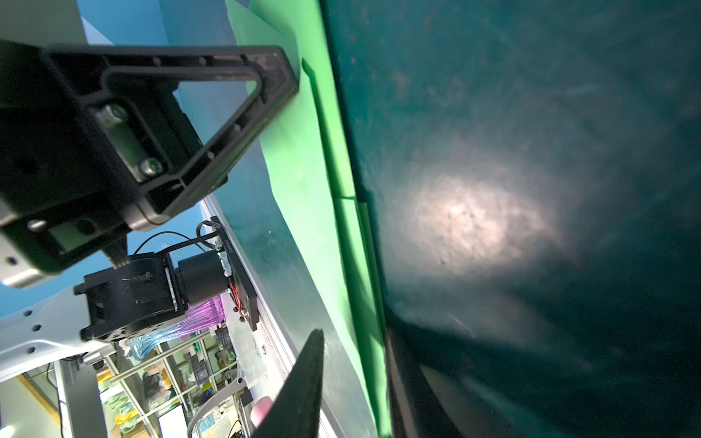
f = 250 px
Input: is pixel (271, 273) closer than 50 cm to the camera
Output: yes
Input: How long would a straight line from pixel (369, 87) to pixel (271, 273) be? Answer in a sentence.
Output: I get 18.6 cm.
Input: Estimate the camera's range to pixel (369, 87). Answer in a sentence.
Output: I'd say 7.7 cm.
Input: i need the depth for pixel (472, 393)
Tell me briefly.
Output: Estimated at 7.1 cm.
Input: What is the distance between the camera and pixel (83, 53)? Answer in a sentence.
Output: I'd estimate 8.1 cm.
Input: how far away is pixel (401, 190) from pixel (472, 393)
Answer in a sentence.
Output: It comes to 5.9 cm.
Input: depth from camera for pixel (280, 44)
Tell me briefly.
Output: Roughly 10.3 cm from the viewpoint.
